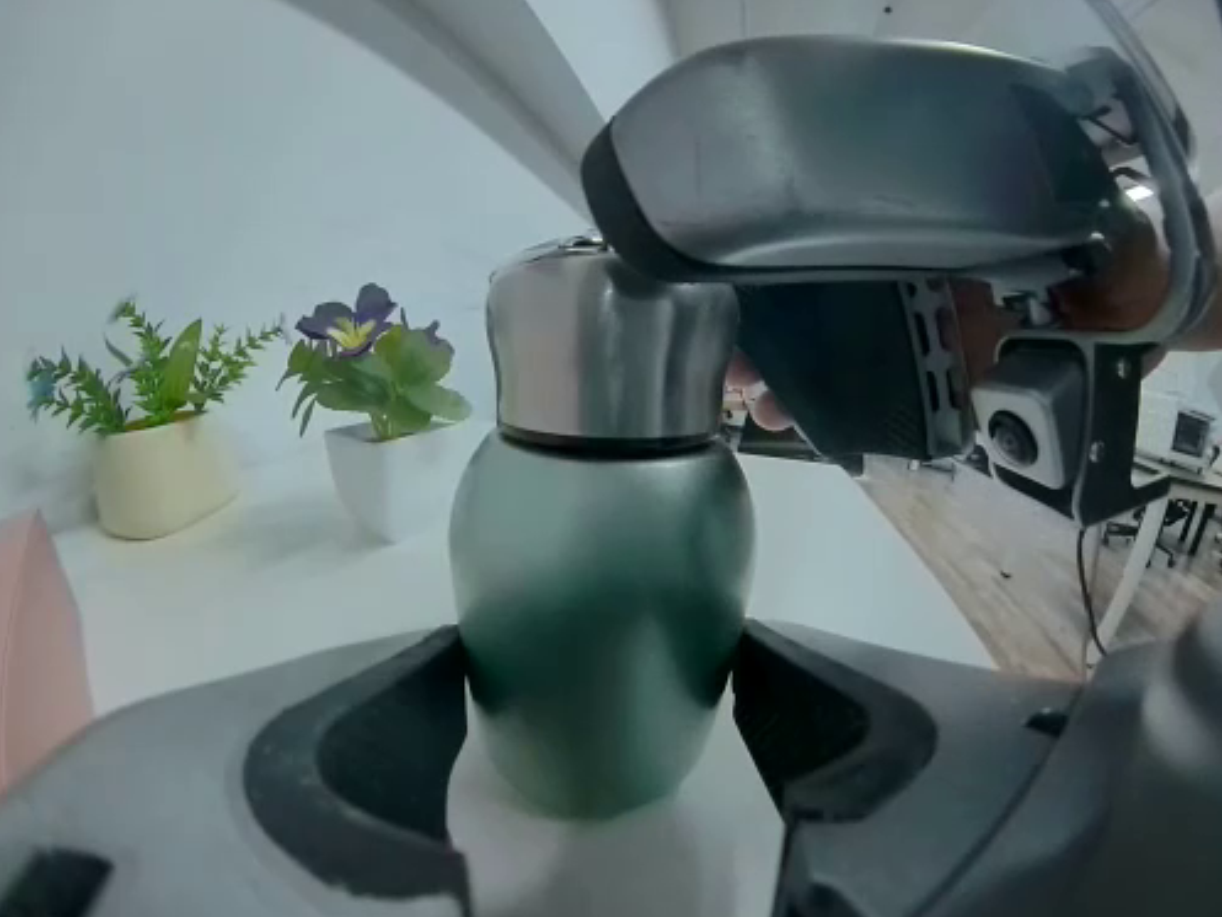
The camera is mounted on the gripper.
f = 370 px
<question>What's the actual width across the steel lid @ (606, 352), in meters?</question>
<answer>Width-wise, the steel lid @ (606, 352) comes in at 0.030 meters.</answer>
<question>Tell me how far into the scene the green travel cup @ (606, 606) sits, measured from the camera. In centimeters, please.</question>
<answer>The green travel cup @ (606, 606) is at a depth of 5.7 centimeters.</answer>
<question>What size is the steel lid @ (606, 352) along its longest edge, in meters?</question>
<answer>Tip to tip, the steel lid @ (606, 352) measures about 0.042 meters.</answer>
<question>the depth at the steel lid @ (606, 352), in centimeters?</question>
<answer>Looking through the camera, the steel lid @ (606, 352) is about 5.5 centimeters away.</answer>
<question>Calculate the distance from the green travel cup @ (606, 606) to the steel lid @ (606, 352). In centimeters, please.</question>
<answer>The green travel cup @ (606, 606) and the steel lid @ (606, 352) sit about 4.0 centimeters from each other.</answer>
